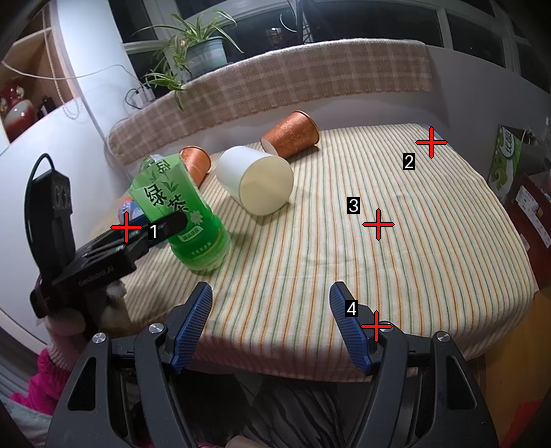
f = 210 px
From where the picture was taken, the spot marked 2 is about 29.7 centimetres away.
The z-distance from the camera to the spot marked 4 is 7.1 centimetres.
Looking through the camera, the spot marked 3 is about 21.1 centimetres away.
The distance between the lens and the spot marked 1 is 20.2 centimetres.
